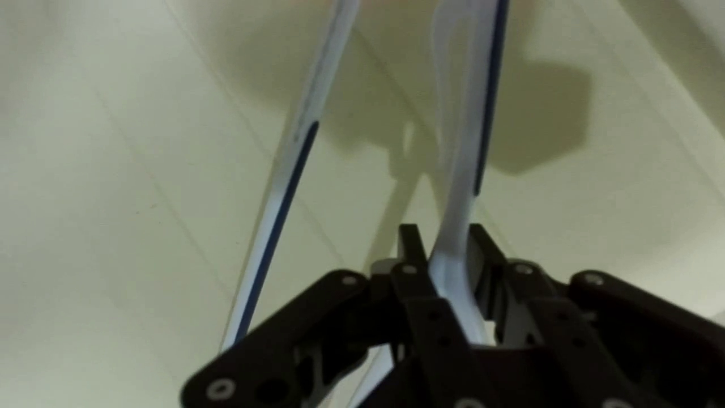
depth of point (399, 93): 20.9 cm
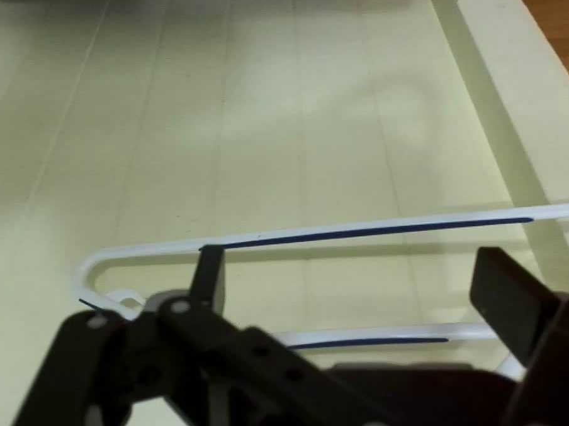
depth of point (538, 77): 43.6 cm
